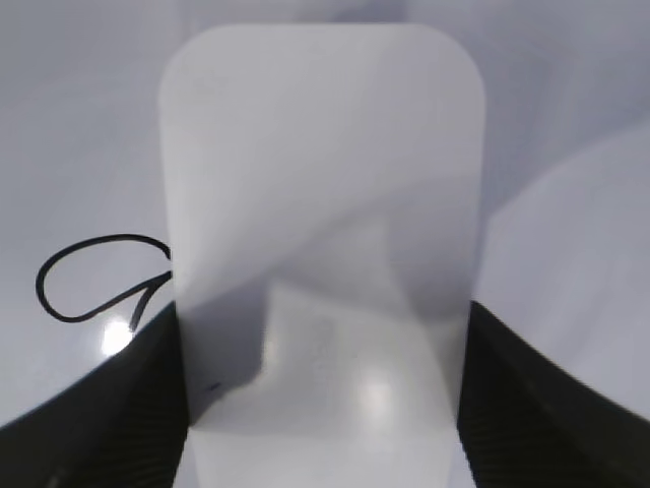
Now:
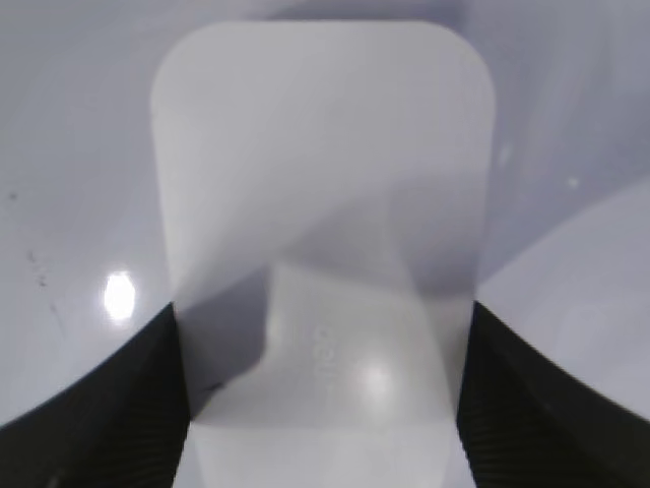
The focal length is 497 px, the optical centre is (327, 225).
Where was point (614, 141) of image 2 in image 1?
[489, 175]
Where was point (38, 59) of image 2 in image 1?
[17, 119]
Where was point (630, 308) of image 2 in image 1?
[529, 319]
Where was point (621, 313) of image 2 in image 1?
[521, 324]
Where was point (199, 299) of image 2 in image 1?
moved
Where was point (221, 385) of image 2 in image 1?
moved
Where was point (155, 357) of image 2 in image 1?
on the gripper
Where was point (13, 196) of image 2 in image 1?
out of view
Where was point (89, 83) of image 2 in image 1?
[57, 137]
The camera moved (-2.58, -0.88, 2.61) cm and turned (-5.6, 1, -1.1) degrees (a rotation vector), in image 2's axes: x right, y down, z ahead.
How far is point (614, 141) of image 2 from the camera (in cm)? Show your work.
In image 1: (489, 175)
Lens distortion: small
Without the rotation = (489, 175) rotated by (5.6, -1, 1.1) degrees = (483, 129)
Parallax in x = 483 − 614 = -131 px
Pixels from centre = 483 − 327 = 156 px
Depth = (focal length × move right − pixels from centre × move ahead) ÷ parallax = (497 × (-2.58) − 156 × 2.61) ÷ (-131) = (-1282.26 − 407.16) ÷ (-131) = -1689.42 ÷ (-131) = 12.9 cm
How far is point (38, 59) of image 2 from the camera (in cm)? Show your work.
In image 1: (17, 119)
Lens distortion: small
Without the rotation = (17, 119) rotated by (5.6, -1, 1.1) degrees = (-1, 59)
Parallax in x = -1 − 38 = -39 px
Pixels from centre = -1 − 327 = -328 px
Depth = (focal length × move right − pixels from centre × move ahead) ÷ parallax = (497 × (-2.58) − (-328) × 2.61) ÷ (-39) = (-1282.26 − (-856.08)) ÷ (-39) = -426.18 ÷ (-39) = 10.9 cm
